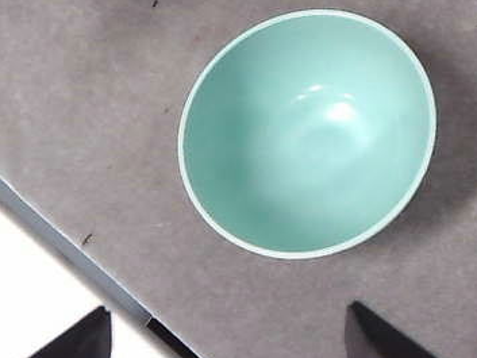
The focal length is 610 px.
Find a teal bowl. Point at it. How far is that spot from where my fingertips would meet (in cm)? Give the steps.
Where the fingertips would meet: at (230, 324), depth ≈ 12.3 cm
Teal bowl: at (310, 122), depth ≈ 33.4 cm
Ahead = object depth - fingertip depth = 33.4 - 12.3 = 21.1 cm
Right of the fingertips ≈ 4.5 cm
Down from the fingertips ≈ -6.0 cm
Total distance = √(ahead² + right² + down²) = √(21.1² + 4.5² + (-6.0)²) = 22.4 cm
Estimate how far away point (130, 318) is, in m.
0.343
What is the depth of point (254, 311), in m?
0.319
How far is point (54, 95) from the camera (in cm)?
40.3
